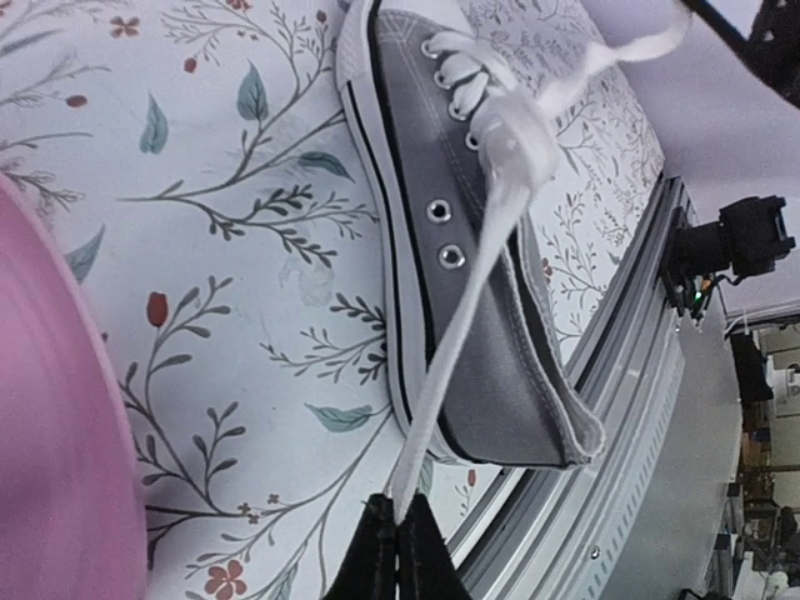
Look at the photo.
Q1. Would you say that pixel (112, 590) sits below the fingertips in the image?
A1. Yes

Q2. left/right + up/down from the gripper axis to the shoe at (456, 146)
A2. 2.3 cm right, then 7.1 cm up

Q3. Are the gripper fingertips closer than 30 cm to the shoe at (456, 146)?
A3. Yes

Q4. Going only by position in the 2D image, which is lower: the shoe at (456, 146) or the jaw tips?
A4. The jaw tips

